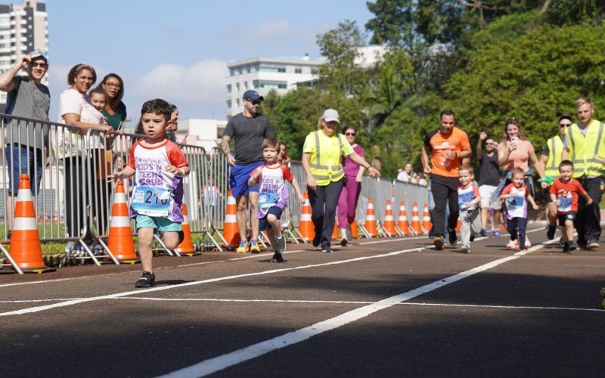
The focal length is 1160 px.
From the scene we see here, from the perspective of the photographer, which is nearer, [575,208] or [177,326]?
[177,326]

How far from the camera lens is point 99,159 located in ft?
44.8

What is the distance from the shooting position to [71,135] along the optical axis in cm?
1318

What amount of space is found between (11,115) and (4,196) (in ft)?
2.78

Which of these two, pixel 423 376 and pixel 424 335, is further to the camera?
pixel 424 335

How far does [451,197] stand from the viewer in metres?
16.9

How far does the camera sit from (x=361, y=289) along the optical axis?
29.0 ft

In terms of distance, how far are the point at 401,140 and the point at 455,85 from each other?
13.3 metres

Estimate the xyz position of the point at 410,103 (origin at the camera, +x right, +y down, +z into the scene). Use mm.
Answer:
(7322, -5832, 78500)

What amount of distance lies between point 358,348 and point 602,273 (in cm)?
625

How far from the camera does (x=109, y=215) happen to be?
13922mm

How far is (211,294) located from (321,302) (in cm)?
100

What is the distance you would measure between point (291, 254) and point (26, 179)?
4.50m

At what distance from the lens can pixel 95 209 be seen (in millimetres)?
13562

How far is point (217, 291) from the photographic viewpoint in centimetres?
870

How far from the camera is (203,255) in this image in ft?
49.7

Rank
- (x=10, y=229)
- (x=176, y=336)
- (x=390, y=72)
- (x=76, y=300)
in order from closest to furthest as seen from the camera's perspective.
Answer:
(x=176, y=336) < (x=76, y=300) < (x=10, y=229) < (x=390, y=72)

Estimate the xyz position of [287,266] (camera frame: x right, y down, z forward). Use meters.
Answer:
(-0.15, 0.80, 11.89)

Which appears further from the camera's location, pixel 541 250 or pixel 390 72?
pixel 390 72

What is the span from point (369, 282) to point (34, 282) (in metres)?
2.90

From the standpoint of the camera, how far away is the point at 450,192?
16891 mm

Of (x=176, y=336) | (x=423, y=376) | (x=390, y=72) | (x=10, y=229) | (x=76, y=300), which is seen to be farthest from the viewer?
(x=390, y=72)

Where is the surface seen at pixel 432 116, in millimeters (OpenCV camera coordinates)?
(7636, -4227, 67625)
